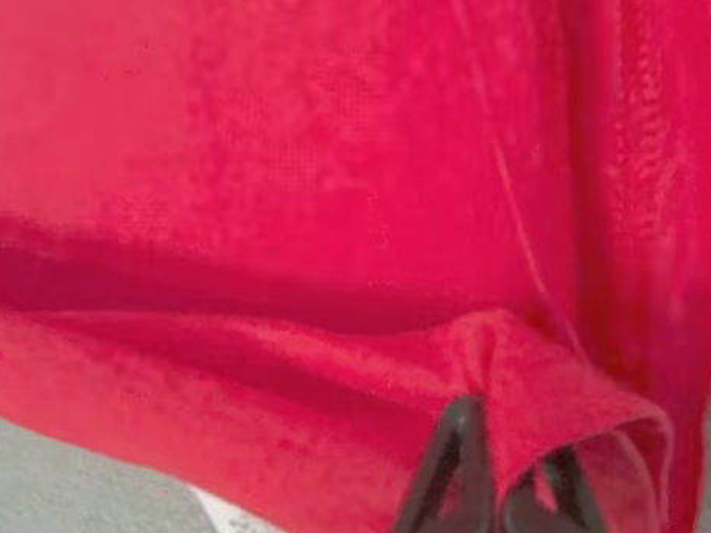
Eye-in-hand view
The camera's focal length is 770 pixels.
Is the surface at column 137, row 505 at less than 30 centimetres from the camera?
yes
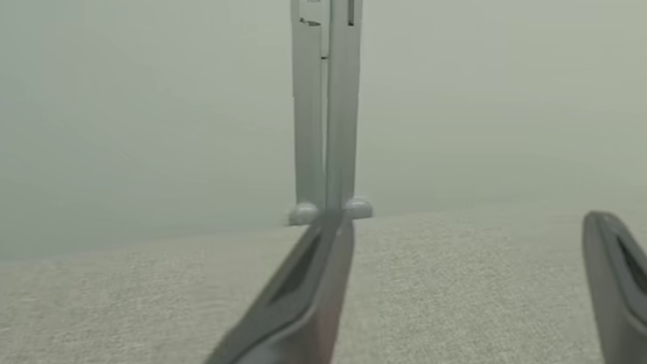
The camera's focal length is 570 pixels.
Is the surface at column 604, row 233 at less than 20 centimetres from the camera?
yes
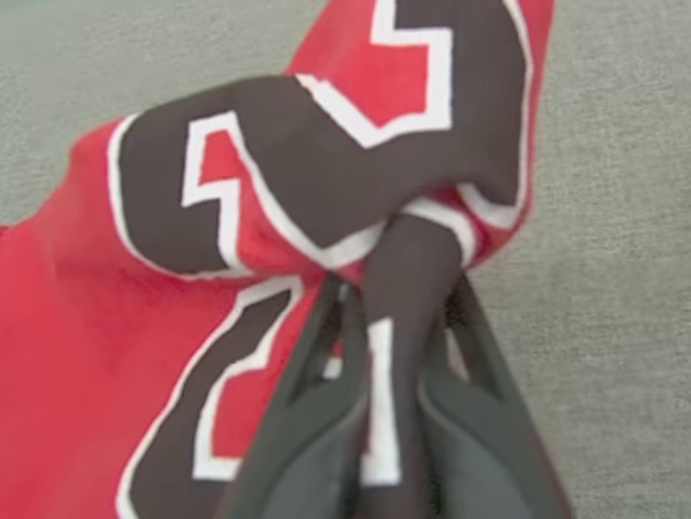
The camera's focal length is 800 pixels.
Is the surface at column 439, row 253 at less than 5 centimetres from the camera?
no
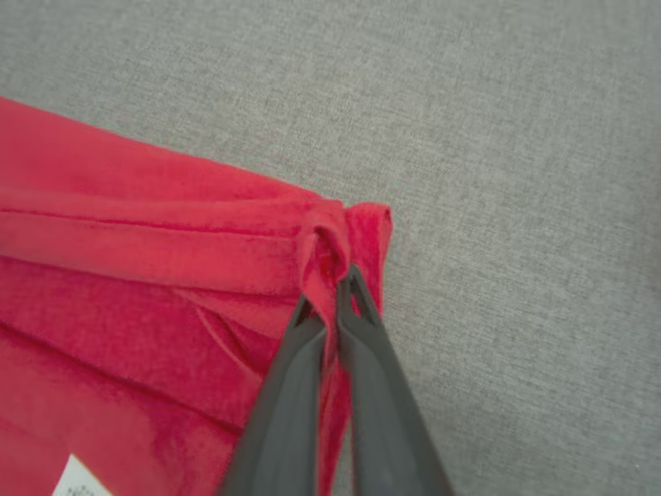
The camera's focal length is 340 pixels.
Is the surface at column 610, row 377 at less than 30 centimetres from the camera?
yes
